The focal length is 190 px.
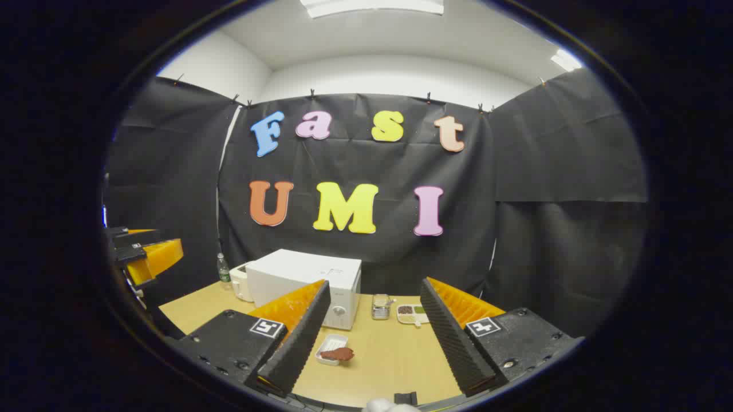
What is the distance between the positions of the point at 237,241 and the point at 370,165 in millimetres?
1078

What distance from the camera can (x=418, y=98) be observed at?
3.201 feet

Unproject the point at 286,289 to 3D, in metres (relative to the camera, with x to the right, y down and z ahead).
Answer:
(-0.297, 0.314, 0.533)

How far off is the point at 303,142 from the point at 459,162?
970mm

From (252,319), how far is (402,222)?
96.7 cm

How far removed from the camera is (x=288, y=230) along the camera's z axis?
102.8 cm

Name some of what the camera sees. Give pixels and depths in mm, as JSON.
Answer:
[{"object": "white microwave", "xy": [302, 269], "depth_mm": 628}]

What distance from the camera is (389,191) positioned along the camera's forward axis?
40.24 inches

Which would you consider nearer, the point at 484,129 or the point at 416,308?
the point at 416,308

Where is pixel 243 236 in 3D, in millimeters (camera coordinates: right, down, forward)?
(-861, 197, 997)

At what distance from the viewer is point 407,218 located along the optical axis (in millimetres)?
997

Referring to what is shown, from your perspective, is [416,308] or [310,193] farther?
[310,193]

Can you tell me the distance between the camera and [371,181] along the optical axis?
1031 millimetres

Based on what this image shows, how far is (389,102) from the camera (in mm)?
987

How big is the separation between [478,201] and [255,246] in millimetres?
1450

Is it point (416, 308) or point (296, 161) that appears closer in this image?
point (416, 308)

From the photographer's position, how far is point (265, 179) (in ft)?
3.320

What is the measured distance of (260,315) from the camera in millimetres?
74
